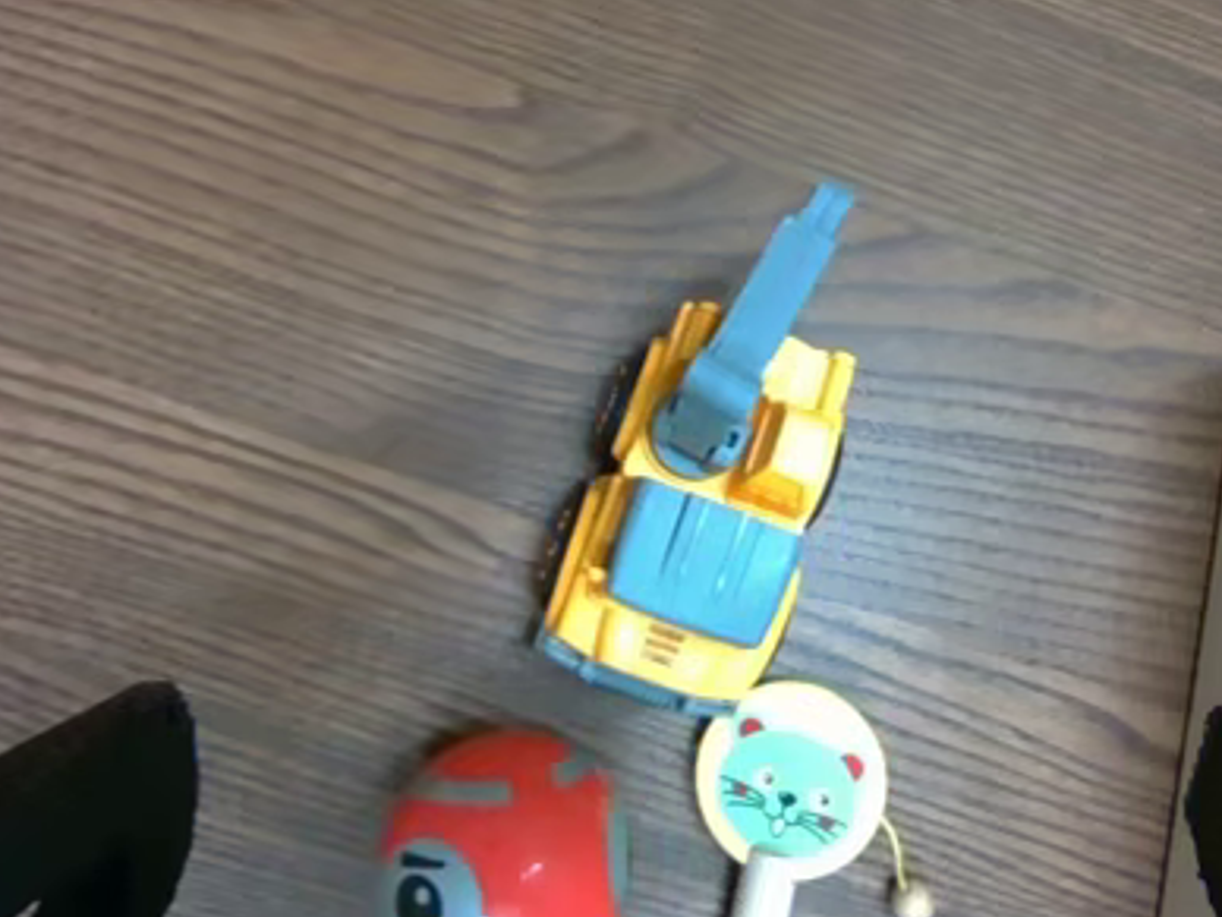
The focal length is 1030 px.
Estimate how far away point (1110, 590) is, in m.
0.313
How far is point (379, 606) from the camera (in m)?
0.278
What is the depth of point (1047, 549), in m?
0.312
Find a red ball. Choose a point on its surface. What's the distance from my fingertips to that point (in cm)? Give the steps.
Where the fingertips would meet: pixel (692, 737), depth ≈ 9.5 cm
Red ball: pixel (505, 839), depth ≈ 22.0 cm
Forward = object depth - fingertip depth = 22.0 - 9.5 = 12.5 cm
Right of the fingertips ≈ -4.2 cm
Down from the fingertips ≈ 6.7 cm
Straight-line distance = √(forward² + right² + down²) = √(12.5² + (-4.2)² + 6.7²) = 14.8 cm
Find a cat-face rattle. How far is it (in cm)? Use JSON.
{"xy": [788, 783], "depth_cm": 26.9}
